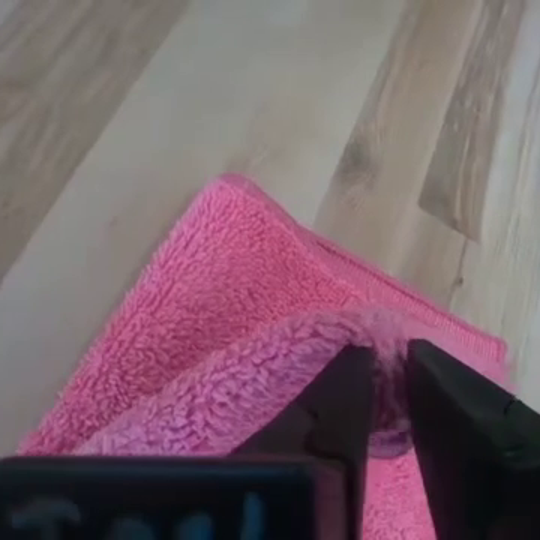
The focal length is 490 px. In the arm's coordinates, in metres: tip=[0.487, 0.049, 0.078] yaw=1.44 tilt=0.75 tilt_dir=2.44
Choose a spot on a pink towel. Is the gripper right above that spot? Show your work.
Pink towel: pixel (251, 300)
Where the gripper would land: (264, 372)
Offset right in the image ~ -0.009 m
Offset up in the image ~ 0.025 m
Image right, in the arm's axes = (cos(yaw), sin(yaw)) = (cos(1.44), sin(1.44)) = (0.130, 0.991)
Image up, in the arm's axes = (-sin(yaw), cos(yaw)) = (-0.991, 0.130)
Move = offset right * image right + offset up * image up = -0.009 * (0.130, 0.991) + 0.025 * (-0.991, 0.130) = (-0.026, -0.006) m
Target = tip + move = (0.487, 0.049) + (-0.026, -0.006) = (0.461, 0.043) m
Length of the move = sqrt((-0.026)**2 + (-0.006)**2) = 0.027 m
Lined up (within 0.02 m)? 0.027 >= 0.02, so no
